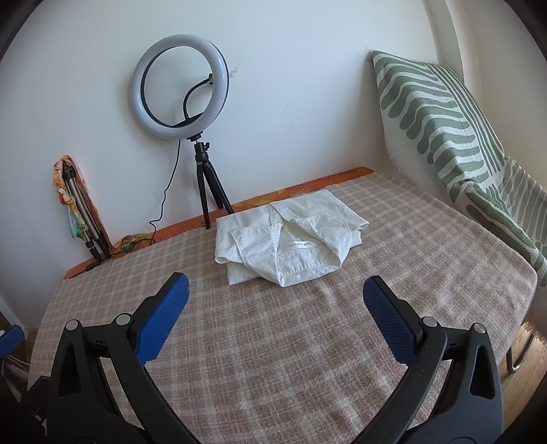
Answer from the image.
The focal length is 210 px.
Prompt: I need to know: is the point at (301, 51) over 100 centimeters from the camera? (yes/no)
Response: No

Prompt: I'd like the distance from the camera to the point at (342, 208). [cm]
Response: 40

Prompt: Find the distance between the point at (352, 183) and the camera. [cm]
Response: 57

